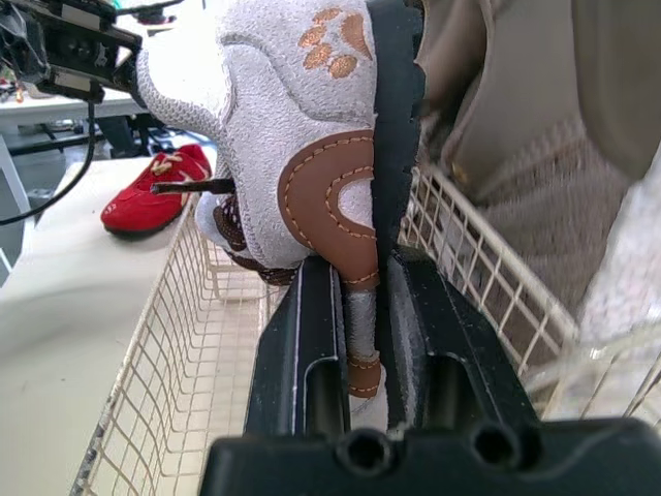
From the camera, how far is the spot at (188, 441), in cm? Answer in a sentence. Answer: The spot at (188, 441) has a depth from the camera of 26.0 centimeters.
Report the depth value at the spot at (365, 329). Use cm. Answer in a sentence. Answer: The depth of the spot at (365, 329) is 9.1 centimeters.
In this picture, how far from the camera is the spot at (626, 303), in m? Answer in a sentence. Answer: Looking through the camera, the spot at (626, 303) is about 0.091 meters away.
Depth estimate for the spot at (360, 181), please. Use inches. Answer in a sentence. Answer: From the lens, the spot at (360, 181) is about 3.3 inches away.
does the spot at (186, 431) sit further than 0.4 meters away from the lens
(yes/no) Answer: No.
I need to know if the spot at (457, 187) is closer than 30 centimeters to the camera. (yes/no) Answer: Yes.
